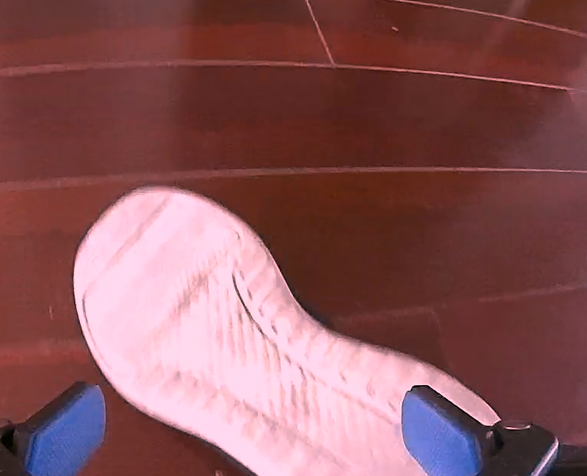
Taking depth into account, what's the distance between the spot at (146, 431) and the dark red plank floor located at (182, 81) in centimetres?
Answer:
24.4 cm.
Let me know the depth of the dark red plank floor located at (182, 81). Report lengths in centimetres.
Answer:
39.4 cm.
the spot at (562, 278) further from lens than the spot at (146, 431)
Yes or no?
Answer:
Yes.
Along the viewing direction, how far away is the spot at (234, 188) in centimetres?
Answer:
35.8 cm.
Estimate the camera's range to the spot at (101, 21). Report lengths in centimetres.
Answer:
41.3 cm.
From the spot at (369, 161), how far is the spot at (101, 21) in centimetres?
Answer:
23.6 cm.
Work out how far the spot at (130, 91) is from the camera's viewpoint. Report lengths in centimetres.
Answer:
37.9 cm.
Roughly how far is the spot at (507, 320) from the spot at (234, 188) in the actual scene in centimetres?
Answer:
19.4 cm.
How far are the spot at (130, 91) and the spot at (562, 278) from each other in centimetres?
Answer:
33.3 cm.
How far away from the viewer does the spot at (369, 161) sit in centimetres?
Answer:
39.5 cm.
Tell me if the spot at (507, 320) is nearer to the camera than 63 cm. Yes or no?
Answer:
Yes.
